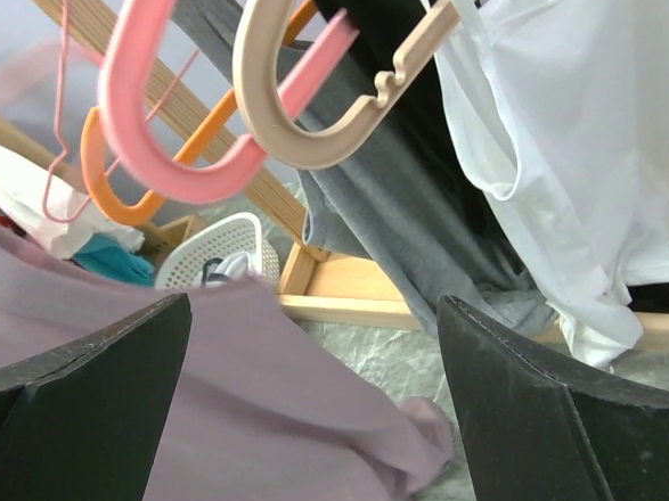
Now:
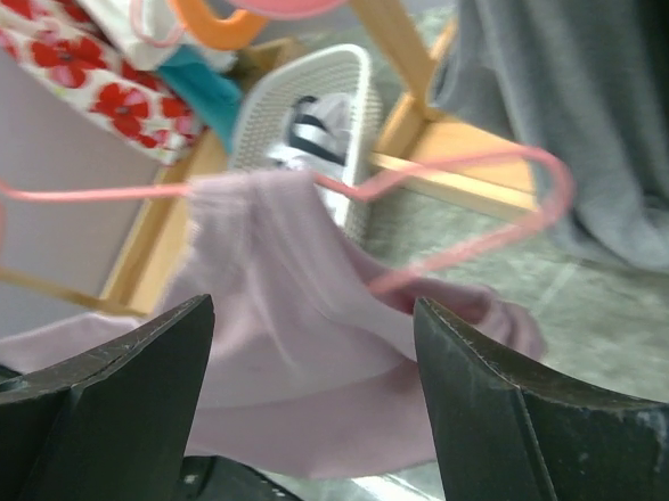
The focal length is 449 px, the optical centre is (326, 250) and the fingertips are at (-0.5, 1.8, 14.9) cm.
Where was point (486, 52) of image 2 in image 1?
[329, 203]
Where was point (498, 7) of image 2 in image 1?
[325, 175]
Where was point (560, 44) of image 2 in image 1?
[373, 191]
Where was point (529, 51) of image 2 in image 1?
[356, 198]
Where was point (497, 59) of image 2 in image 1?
[334, 206]
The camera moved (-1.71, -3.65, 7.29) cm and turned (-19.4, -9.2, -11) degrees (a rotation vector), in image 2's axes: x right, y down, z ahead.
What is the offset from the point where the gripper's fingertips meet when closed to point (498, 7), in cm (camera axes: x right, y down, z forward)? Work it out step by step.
Match in image 1: (325, 175)
Lens distortion: small
With the camera's turn undone = (325, 175) rotated by (19.4, 9.2, 11) degrees = (435, 9)
Parallax in x = 435 - 498 = -63 px
Pixels from centre = 435 - 326 = 109 px
Depth = (focal length × move right - pixels from centre × move ahead) / parallax = (449 × (-1.71) - 109 × 7.29) / (-63) = (-767.79 - 794.61) / (-63) = -1562.4 / (-63) = 24.8 cm
Right of the camera ≈ 9.6 cm
Down from the camera ≈ -13.6 cm
Offset = (right, down, depth) - fingertips = (9.6, -13.6, 24.8) - (-0.5, 1.8, 14.9) = (10.1, -15.4, 9.9) cm
Between the fingers? no
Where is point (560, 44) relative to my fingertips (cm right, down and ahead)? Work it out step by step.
Match in image 1: (373, 191)
Lens distortion: small
With the camera's turn undone = (373, 191) rotated by (19.4, 9.2, 11) degrees = (486, 38)
Parallax in x = 486 - 560 = -74 px
Pixels from centre = 486 - 326 = 160 px
Depth = (focal length × move right - pixels from centre × move ahead) / parallax = (449 × (-1.71) - 160 × 7.29) / (-74) = (-767.79 - 1166.4) / (-74) = -1934.19 / (-74) = 26.1 cm
Right of the camera ≈ 13.7 cm
Down from the camera ≈ -12.2 cm
Offset = (right, down, depth) - fingertips = (13.7, -12.2, 26.1) - (-0.5, 1.8, 14.9) = (14.2, -14.0, 11.2) cm
Between the fingers? no
